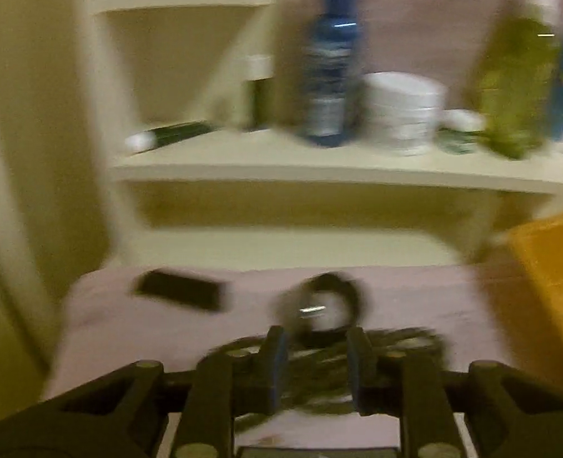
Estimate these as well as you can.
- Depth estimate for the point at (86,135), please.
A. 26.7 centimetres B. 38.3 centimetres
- B
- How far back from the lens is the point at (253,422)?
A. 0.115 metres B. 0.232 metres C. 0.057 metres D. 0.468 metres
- B
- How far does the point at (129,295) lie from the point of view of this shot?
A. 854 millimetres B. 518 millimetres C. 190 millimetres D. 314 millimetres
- D
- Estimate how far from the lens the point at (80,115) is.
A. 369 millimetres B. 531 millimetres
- A
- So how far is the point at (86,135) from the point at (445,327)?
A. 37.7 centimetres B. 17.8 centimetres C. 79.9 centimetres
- A
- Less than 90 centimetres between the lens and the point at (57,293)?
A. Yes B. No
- A
